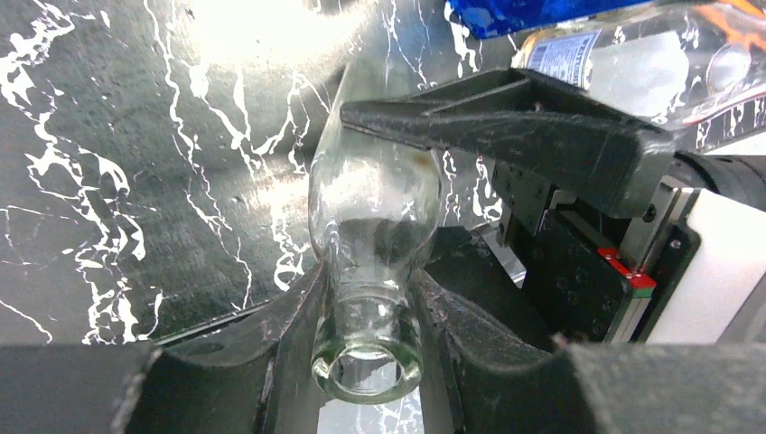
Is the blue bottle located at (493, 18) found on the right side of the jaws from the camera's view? yes
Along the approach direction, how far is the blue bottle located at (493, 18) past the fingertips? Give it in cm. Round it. 24
